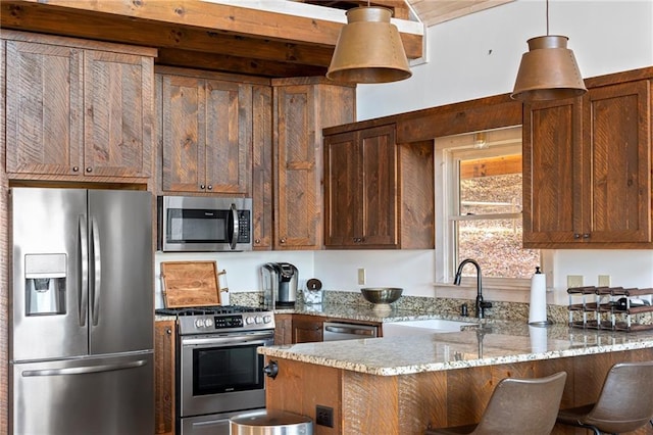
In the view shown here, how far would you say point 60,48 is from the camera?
529cm

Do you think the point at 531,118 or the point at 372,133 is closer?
the point at 531,118

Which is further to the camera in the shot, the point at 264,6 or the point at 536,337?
the point at 264,6

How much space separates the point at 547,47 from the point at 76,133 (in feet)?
10.2

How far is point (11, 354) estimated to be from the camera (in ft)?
16.2

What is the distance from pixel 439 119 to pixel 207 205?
1742 mm

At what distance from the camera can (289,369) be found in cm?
354

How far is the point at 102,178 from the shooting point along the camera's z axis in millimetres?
5422

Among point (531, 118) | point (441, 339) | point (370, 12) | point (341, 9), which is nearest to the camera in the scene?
point (370, 12)

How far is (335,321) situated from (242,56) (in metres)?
1.84

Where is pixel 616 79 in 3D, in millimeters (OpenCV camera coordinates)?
(1416, -675, 4289)

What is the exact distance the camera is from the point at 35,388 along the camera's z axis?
16.2 ft

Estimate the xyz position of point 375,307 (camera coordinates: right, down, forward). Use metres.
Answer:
(0.33, 0.61, 5.92)

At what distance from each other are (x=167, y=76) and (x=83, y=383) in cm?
214

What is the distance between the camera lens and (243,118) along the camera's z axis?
628 cm

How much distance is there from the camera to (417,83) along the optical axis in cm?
596

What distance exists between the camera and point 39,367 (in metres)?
4.96

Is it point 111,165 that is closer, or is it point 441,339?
point 441,339

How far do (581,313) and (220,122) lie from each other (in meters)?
2.82

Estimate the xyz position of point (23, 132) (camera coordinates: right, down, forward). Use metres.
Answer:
(-1.79, -0.50, 5.19)

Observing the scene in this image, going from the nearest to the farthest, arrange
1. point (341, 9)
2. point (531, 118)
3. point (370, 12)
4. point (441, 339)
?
point (370, 12), point (441, 339), point (531, 118), point (341, 9)

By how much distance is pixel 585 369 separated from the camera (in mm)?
3994

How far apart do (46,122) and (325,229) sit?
6.89 feet
